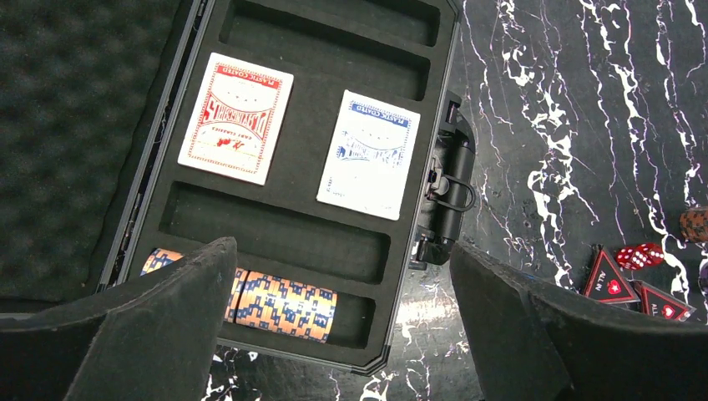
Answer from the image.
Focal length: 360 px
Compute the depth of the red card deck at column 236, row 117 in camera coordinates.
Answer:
0.273 m
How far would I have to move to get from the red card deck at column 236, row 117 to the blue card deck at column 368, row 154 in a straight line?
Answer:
0.105 m
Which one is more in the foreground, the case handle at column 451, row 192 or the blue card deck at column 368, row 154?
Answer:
The blue card deck
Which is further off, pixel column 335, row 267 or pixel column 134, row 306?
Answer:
Pixel column 335, row 267
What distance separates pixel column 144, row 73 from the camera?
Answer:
0.271 m
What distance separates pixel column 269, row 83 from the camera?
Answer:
0.279 m
